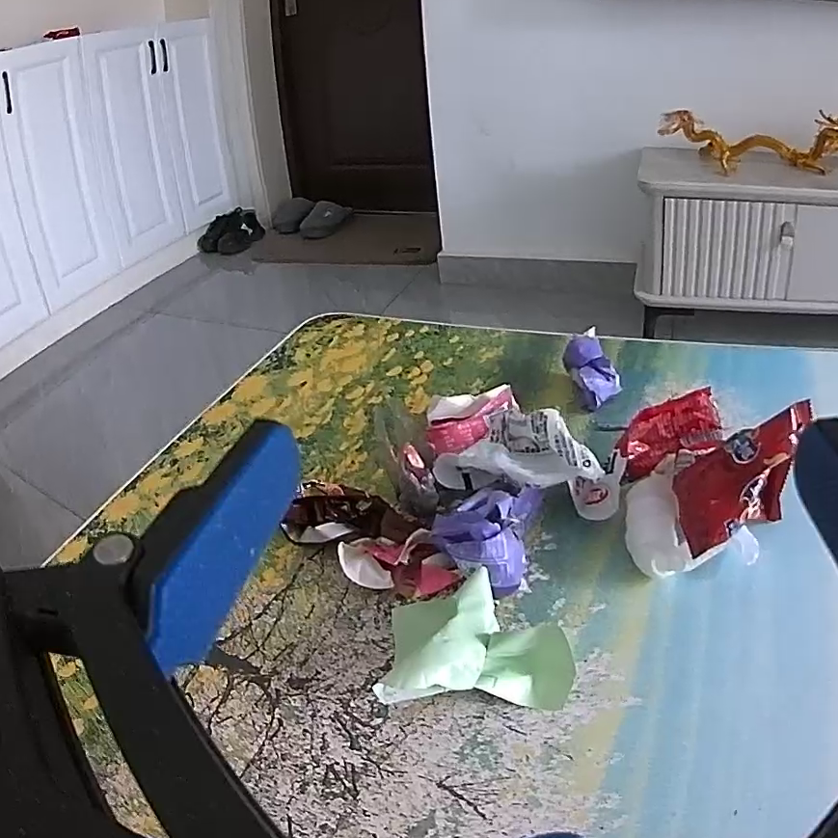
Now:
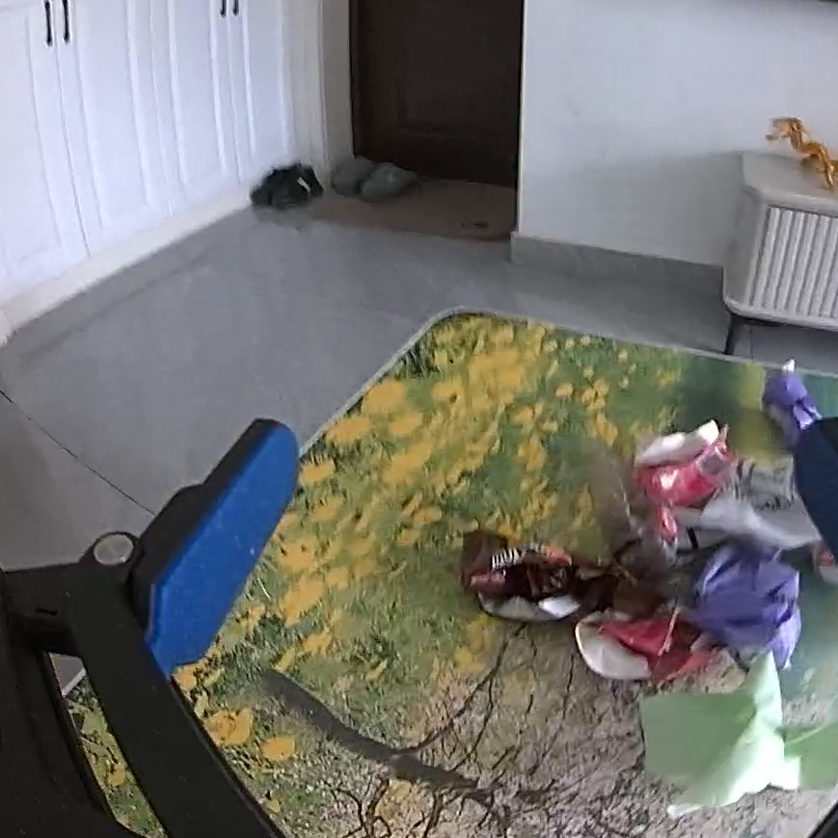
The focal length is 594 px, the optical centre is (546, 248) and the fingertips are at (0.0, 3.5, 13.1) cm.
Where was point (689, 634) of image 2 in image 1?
[429, 552]
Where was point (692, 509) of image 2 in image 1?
[456, 453]
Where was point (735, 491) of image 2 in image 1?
[491, 436]
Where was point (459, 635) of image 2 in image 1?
[269, 559]
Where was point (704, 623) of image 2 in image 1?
[435, 541]
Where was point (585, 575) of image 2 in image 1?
[362, 507]
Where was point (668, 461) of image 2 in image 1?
[452, 417]
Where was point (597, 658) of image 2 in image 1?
[355, 571]
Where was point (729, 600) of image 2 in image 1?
[454, 521]
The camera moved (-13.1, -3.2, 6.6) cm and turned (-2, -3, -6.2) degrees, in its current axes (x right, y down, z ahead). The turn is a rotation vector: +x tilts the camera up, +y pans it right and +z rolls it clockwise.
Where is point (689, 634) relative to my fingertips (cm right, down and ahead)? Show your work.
Match in image 1: (429, 552)
Lens distortion: too large to triangulate
Estimated depth ≈ 22.3 cm
Right of the camera ≈ 6.5 cm
Down from the camera ≈ 17.5 cm
Offset = (right, down, depth) − fingertips = (6.5, 17.5, 22.3) − (0.0, 3.5, 13.1) = (6.5, 14.0, 9.2) cm
Between the fingers? no
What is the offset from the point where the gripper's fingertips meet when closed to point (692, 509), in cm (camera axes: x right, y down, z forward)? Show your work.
Match in image 1: (456, 453)
Lens distortion: too large to triangulate
Estimated depth ≈ 29.6 cm
Right of the camera ≈ 8.0 cm
Down from the camera ≈ 14.3 cm
Offset = (right, down, depth) − fingertips = (8.0, 14.3, 29.6) − (0.0, 3.5, 13.1) = (8.0, 10.8, 16.5) cm
Between the fingers? no
